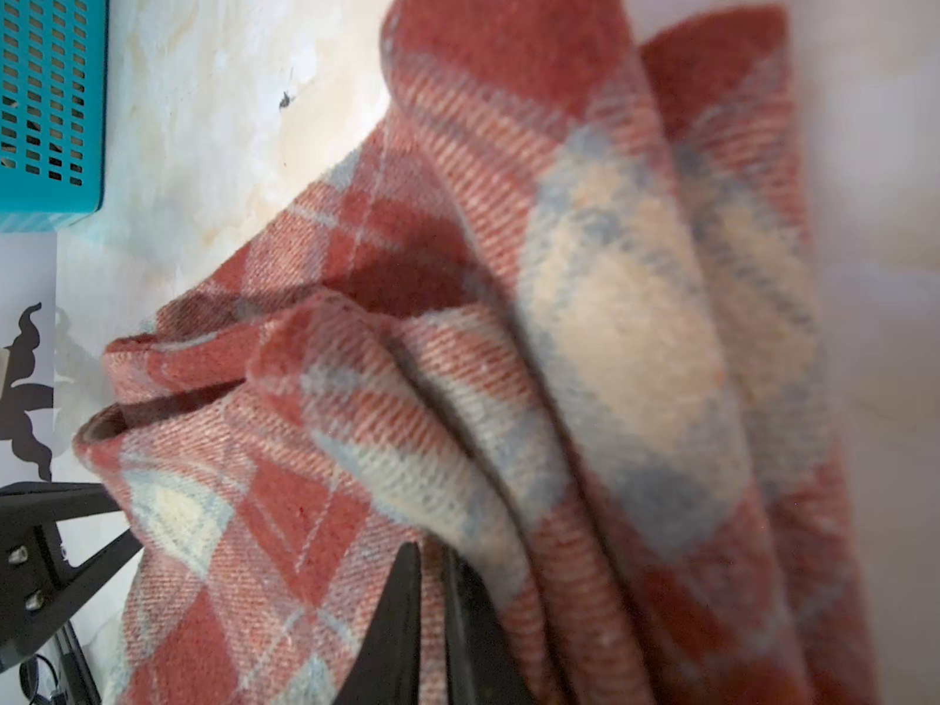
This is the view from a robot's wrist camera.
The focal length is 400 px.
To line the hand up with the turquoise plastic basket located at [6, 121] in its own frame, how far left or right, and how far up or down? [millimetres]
330 mm left, 94 mm up
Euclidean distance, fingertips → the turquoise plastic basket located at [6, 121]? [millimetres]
around 439 mm
